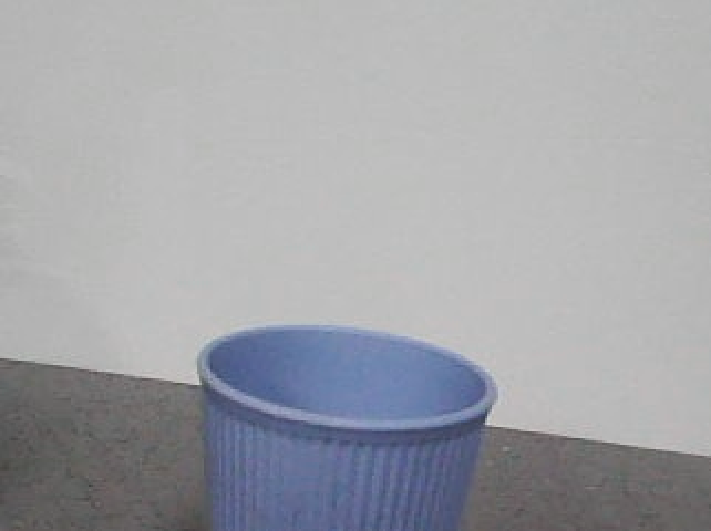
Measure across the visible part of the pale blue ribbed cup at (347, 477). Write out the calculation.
True size ≈ 7.1 cm
Endpoints: (206, 485), (474, 470)
Size in pixels = sqrt((474 - 206)^2 + (485 - 470)^2) = 268 px
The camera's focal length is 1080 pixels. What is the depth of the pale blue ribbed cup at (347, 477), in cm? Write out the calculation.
Distance from the camera = focal length * true size / size in pixels = 1080 * 7.1 / 268 = 28.6 cm
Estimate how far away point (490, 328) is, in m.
0.57
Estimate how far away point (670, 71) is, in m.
0.52
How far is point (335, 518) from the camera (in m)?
0.27
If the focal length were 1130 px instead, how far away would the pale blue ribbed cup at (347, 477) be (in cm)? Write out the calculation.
Distance from the camera = focal length * true size / size in pixels = 1130 * 7.1 / 268 = 29.9 cm
